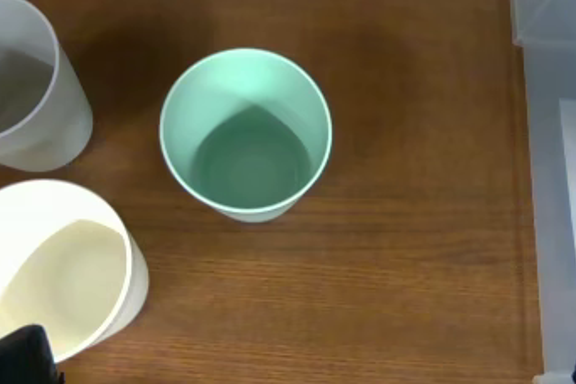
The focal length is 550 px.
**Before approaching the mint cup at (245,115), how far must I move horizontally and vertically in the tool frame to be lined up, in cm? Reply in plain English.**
To line the gripper up with the mint cup at (245,115) in its own frame, it should move 4.4 cm to the left and 4.3 cm down.

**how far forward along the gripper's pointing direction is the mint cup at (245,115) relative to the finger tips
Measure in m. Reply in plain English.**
The forward distance from the fingertips along the approach axis to the mint cup at (245,115) is 0.223 m.

